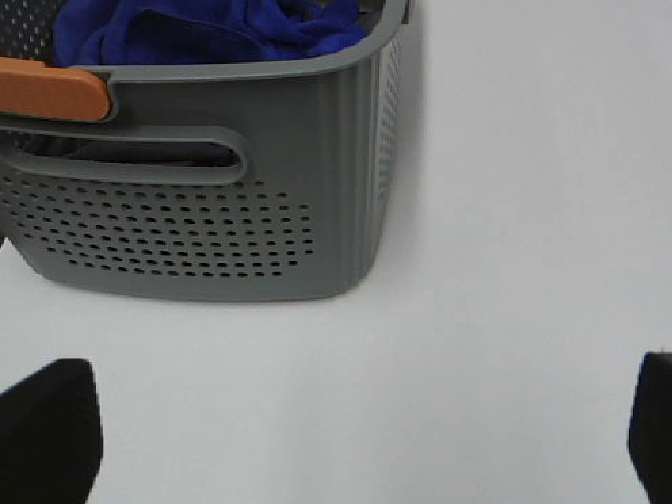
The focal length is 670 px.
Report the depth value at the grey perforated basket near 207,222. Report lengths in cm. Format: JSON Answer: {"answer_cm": 36.2}
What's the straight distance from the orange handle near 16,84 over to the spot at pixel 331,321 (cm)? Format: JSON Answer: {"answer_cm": 22.1}
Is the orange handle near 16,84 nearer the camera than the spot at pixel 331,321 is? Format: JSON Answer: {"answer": true}
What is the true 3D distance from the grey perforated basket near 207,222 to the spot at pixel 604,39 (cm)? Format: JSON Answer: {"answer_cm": 43.1}
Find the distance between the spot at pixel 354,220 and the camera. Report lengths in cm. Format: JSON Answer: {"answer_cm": 37.5}
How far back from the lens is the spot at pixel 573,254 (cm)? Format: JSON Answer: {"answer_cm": 44.7}
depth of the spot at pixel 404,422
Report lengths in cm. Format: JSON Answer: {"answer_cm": 37.9}
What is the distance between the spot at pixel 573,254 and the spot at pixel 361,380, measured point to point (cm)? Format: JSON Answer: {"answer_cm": 17.2}
